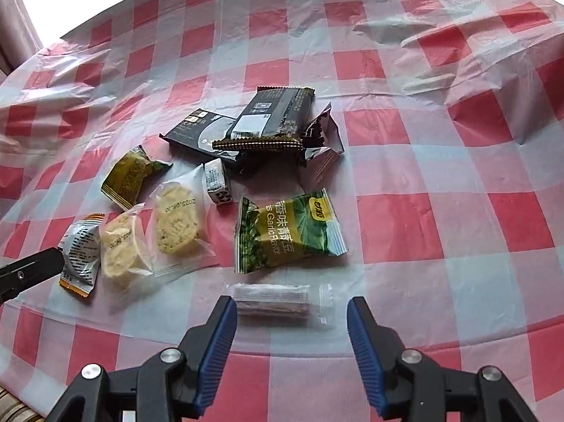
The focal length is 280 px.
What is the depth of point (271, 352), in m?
0.152
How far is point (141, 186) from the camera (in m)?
0.241
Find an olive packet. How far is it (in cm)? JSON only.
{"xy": [131, 174], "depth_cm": 22.5}
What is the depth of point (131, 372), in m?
0.068
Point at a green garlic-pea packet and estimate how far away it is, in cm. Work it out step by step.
Position in the image: (288, 231)
Endpoints: (235, 236), (336, 219)
Apparent size = √((336 − 235)² + (236 − 219)²) = 102 px
Real size ≈ 6.7 cm
Distance = focal length × real size / apparent size = 280 × 6.7 / 102 = 18.4 cm
